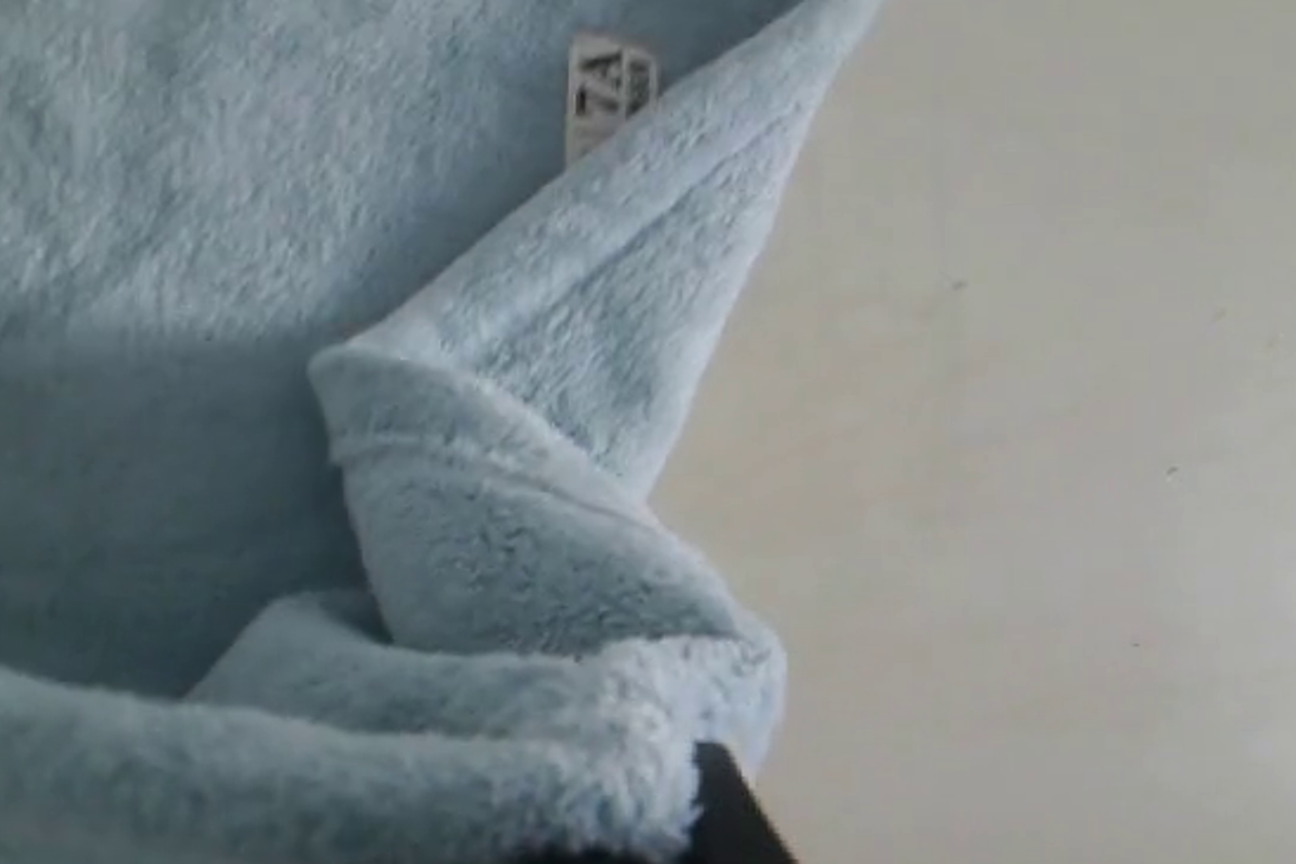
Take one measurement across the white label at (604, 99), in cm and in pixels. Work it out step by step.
Physical span ≈ 1.9 cm
Opposite edges: (567, 99), (652, 99)
Apparent span = 652 - 567 = 85 px
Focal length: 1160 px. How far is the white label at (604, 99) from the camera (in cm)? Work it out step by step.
Depth = focal length × physical span / apparent span = 1160 × 1.9 / 85 = 25.9 cm
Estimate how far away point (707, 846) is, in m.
0.094
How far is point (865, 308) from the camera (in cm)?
28.8
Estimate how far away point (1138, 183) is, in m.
0.315
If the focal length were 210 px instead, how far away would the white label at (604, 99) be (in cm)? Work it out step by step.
Depth = focal length × physical span / apparent span = 210 × 1.9 / 85 = 4.7 cm
